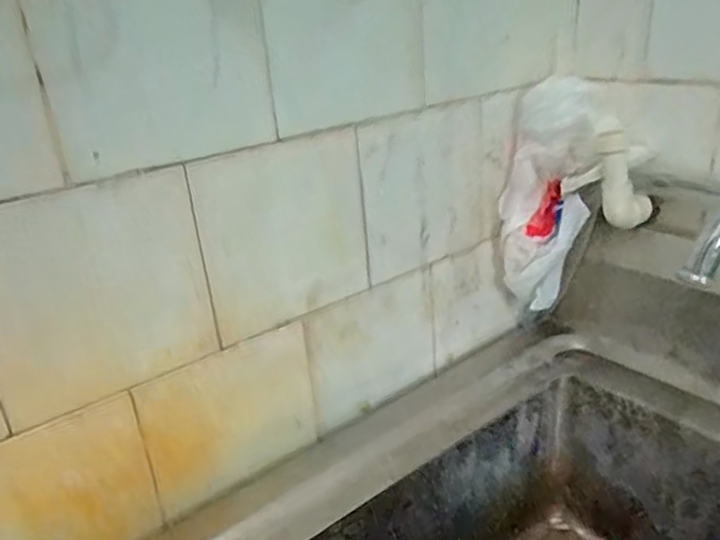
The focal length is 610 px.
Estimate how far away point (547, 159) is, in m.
0.581
